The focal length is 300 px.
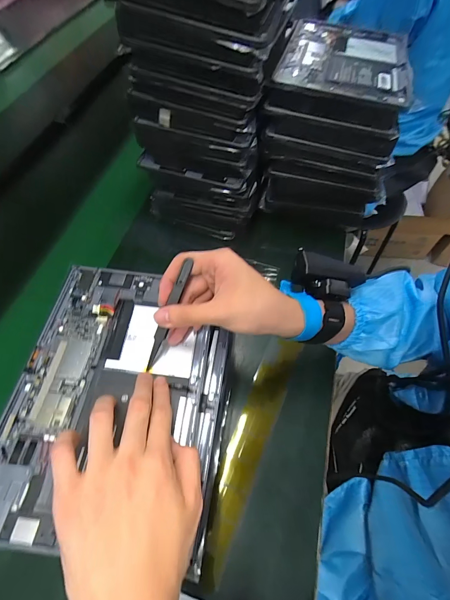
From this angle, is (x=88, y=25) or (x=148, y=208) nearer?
(x=148, y=208)

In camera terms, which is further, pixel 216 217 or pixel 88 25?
pixel 88 25

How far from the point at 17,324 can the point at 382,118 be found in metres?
0.644

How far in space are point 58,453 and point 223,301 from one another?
165 millimetres

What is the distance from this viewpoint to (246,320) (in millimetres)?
266

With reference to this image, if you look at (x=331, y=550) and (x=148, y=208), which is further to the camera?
(x=148, y=208)

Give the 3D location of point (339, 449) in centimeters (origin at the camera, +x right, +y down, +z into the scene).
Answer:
(17.9, 23.5, 46.6)

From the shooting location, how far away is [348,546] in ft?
1.307

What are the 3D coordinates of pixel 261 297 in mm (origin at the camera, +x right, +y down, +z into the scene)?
(32, -2, 270)

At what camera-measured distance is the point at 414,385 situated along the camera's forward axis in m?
0.346

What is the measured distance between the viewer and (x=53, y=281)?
0.565 metres

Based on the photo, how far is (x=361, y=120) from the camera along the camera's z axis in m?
0.378

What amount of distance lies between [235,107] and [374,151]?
18.3 cm

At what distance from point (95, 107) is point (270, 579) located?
3.371 ft

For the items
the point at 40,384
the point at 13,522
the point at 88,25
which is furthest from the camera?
the point at 88,25

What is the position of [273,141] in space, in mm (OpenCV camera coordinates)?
(66, -216, 423)

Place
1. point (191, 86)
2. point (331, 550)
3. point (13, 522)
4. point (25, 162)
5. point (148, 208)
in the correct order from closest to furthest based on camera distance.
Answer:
point (13, 522), point (191, 86), point (331, 550), point (148, 208), point (25, 162)

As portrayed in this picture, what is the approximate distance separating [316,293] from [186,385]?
0.157 meters

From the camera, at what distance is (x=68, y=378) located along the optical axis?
10.96 inches

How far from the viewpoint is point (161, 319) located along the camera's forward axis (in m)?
0.271

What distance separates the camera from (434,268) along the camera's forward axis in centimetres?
144.9

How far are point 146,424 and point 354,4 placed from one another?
0.854 metres

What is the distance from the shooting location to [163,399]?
0.253 metres
